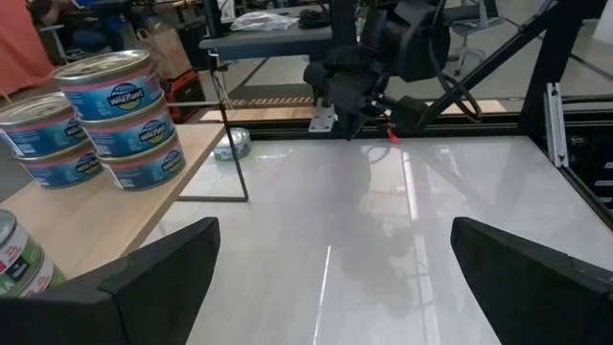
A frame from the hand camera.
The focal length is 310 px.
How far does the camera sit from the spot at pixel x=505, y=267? It's roughly 82 millimetres from the lens.
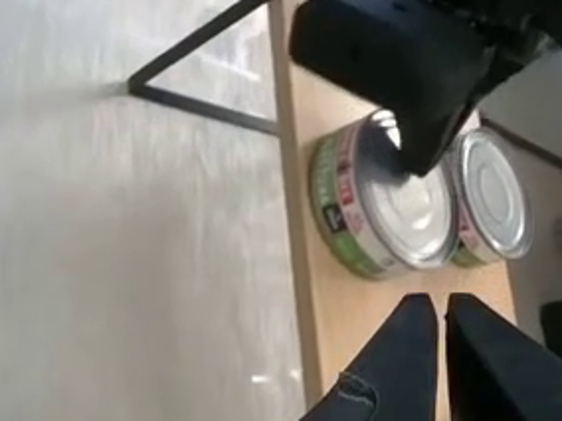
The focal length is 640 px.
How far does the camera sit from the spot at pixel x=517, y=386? It's roughly 68 millimetres from the lens.
